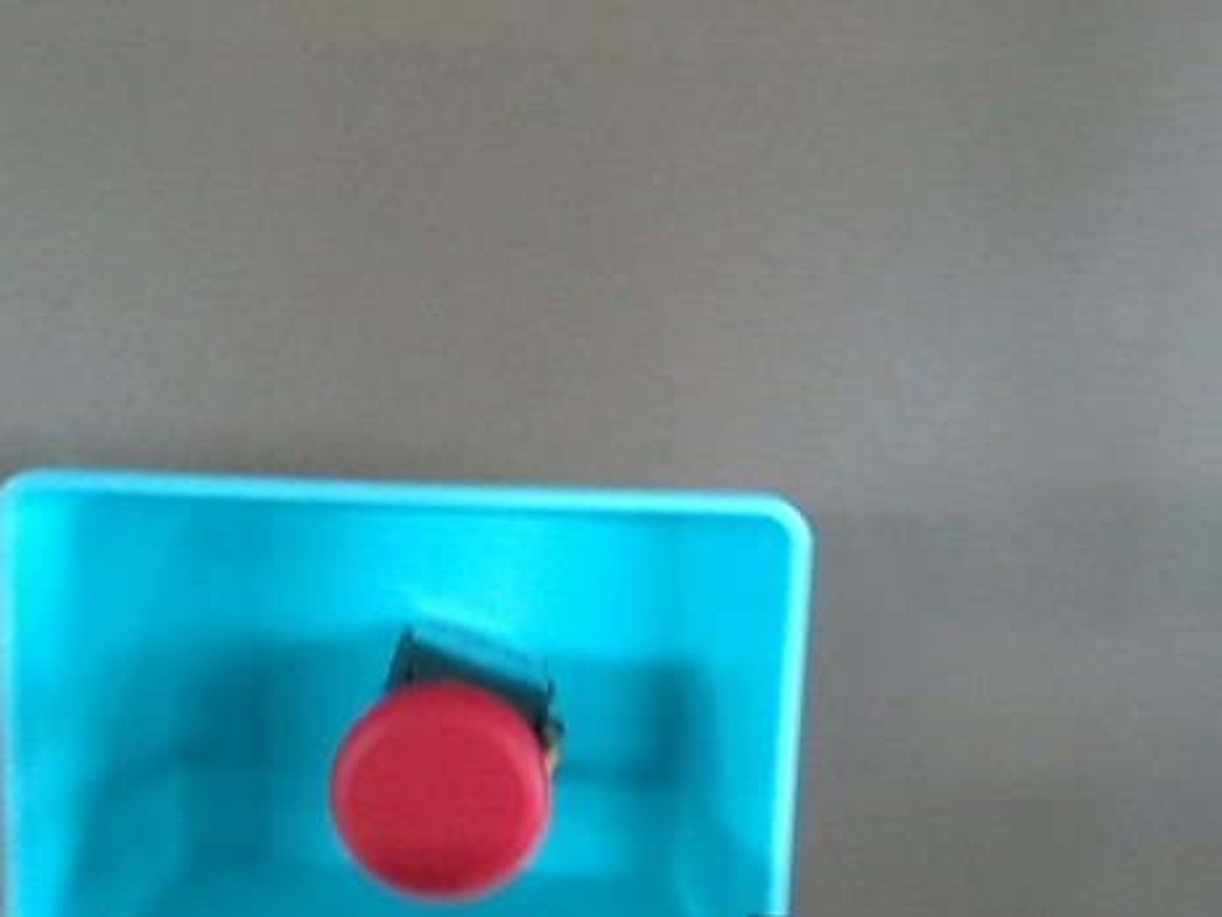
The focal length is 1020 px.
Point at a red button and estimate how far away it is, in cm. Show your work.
Position in the image: (438, 773)
Opposite edges: (330, 790), (549, 790)
Apparent size = 549 - 330 = 219 px
True size ≈ 3.8 cm
Depth = focal length * true size / apparent size = 1020 * 3.8 / 219 = 17.7 cm
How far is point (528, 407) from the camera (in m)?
0.24
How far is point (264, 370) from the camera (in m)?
0.24
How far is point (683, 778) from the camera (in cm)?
25.1
